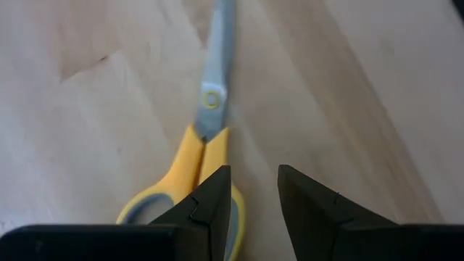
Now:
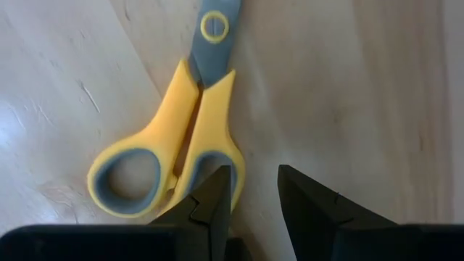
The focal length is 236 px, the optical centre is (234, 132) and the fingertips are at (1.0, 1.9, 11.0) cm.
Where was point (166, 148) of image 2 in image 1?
[179, 191]
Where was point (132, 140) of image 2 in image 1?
[152, 188]
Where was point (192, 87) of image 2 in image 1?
[198, 141]
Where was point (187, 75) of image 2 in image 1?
[194, 133]
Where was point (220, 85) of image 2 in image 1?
[218, 138]
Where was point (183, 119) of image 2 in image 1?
[191, 167]
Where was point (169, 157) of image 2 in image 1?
[181, 198]
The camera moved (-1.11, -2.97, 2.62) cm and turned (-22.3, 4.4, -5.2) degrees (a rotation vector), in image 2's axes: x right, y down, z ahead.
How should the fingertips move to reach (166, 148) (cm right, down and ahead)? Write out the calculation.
In image 1: (179, 191)
Lens distortion: small
Without the rotation = (179, 191) rotated by (22.3, -4.4, 5.2) degrees = (159, 92)
Disparity in y = 92 − 148 = -56 px
Pixels from centre = 92 − 132 = -40 px
Depth = (focal length × move down − pixels from centre × move ahead) ÷ disparity = (236 × (-2.97) − (-40) × 2.62) ÷ (-56) = (-700.92 − (-104.8)) ÷ (-56) = -596.12 ÷ (-56) = 10.6 cm
Right of the camera = (x − centre x) × depth ÷ focal length = (166 − 234) × 10.6 ÷ 236 = -3.1 cm
Down from the camera = (y − centre y) × depth ÷ focal length = (148 − 132) × 10.6 ÷ 236 = 0.7 cm
Offset = (right, down, depth) − fingertips = (-3.1, 0.7, 10.6) − (1.0, 1.9, 11.0) = (-4.1, -1.2, -0.4) cm
Between the fingers? maybe
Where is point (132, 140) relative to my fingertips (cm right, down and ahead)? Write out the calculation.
In image 1: (152, 188)
Lens distortion: small
Without the rotation = (152, 188) rotated by (22.3, -4.4, 5.2) degrees = (131, 86)
Disparity in y = 86 − 140 = -54 px
Pixels from centre = 86 − 132 = -46 px
Depth = (focal length × move down − pixels from centre × move ahead) ÷ disparity = (236 × (-2.97) − (-46) × 2.62) ÷ (-54) = (-700.92 − (-120.52)) ÷ (-54) = -580.4 ÷ (-54) = 10.7 cm
Right of the camera = (x − centre x) × depth ÷ focal length = (132 − 234) × 10.7 ÷ 236 = -4.6 cm
Down from the camera = (y − centre y) × depth ÷ focal length = (140 − 132) × 10.7 ÷ 236 = 0.4 cm
Offset = (right, down, depth) − fingertips = (-4.6, 0.4, 10.7) − (1.0, 1.9, 11.0) = (-5.6, -1.5, -0.3) cm
Between the fingers? no
